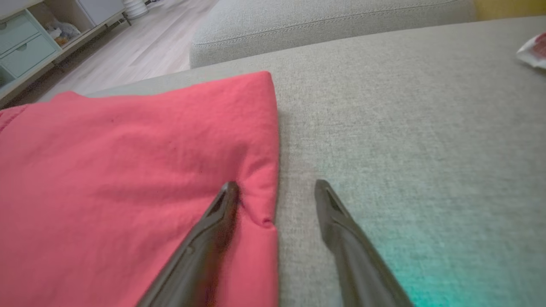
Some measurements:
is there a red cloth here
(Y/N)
Y
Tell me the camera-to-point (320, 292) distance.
7.3 centimetres
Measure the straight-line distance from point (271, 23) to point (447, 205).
41.0 centimetres
